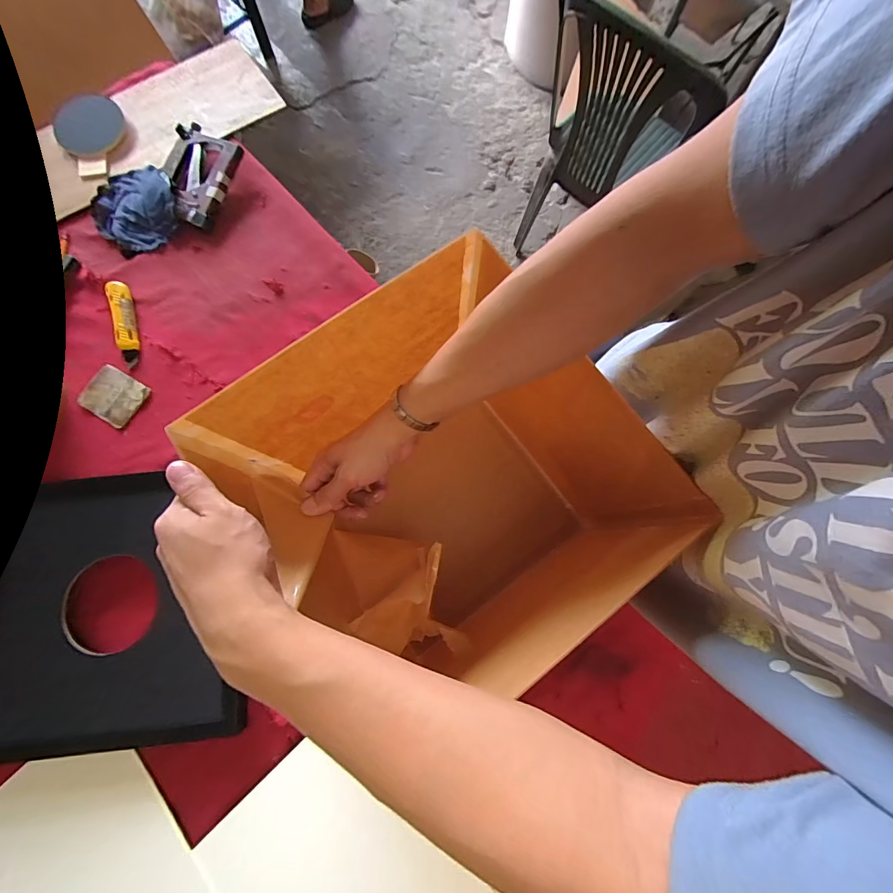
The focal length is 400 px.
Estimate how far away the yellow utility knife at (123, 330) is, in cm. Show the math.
Opposite edges: (116, 280), (133, 367)
Actual size across the view ≈ 14.3 cm
Size in the image = √((133 − 116)² + (367 − 280)²) = 89 px
Depth = focal length × actual size ÷ size in the image = 400 × 14.3 ÷ 89 = 64.3 cm
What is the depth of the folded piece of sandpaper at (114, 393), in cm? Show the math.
Opposite edges: (89, 380), (138, 412)
Actual size across the view ≈ 9.1 cm
Size in the image = √((138 − 89)² + (412 − 380)²) = 59 px
Depth = focal length × actual size ÷ size in the image = 400 × 9.1 ÷ 59 = 61.7 cm
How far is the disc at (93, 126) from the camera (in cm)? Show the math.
Opposite edges: (52, 126), (126, 126)
Actual size across the view ≈ 13.6 cm
Size in the image = 126 − 52 = 74 px
Depth = focal length × actual size ÷ size in the image = 400 × 13.6 ÷ 74 = 73.5 cm
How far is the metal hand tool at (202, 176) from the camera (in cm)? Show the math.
Opposite edges: (220, 138), (183, 221)
Actual size across the view ≈ 16.3 cm
Size in the image = √((220 − 183)² + (221 − 138)²) = 91 px
Depth = focal length × actual size ÷ size in the image = 400 × 16.3 ÷ 91 = 71.6 cm
